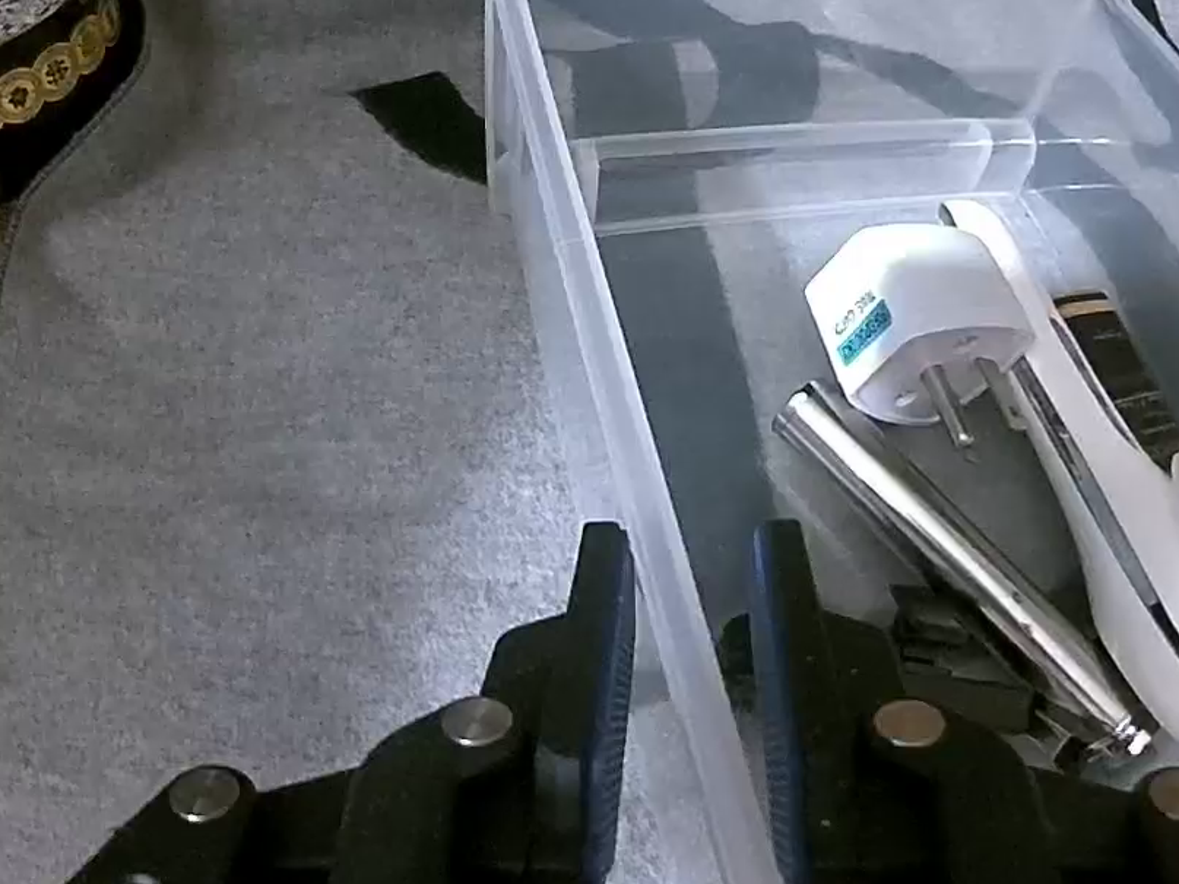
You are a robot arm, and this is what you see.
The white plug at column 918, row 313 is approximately 44 mm in width.
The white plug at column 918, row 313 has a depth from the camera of 175 mm.
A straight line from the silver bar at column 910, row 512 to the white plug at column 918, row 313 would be 39 mm long.
